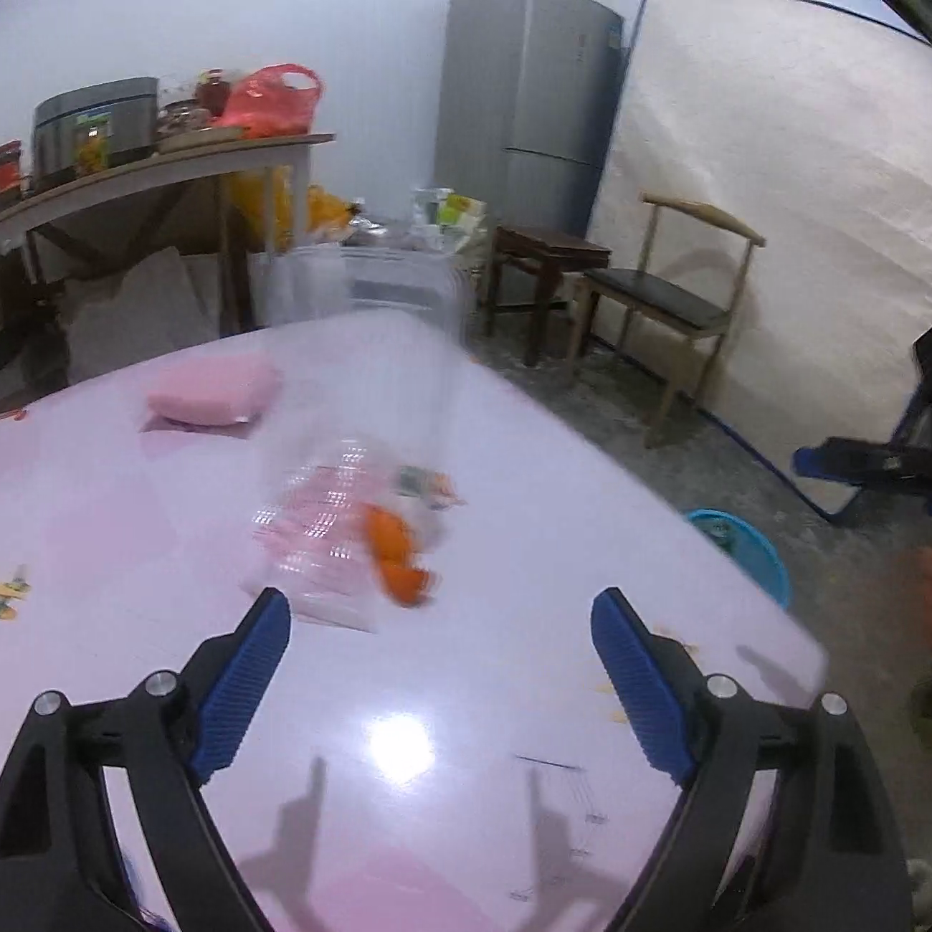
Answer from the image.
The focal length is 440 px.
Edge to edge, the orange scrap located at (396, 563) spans 24 mm.
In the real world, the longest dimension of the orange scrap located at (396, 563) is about 60 mm.
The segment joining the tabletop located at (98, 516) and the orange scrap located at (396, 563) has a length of 216 mm.
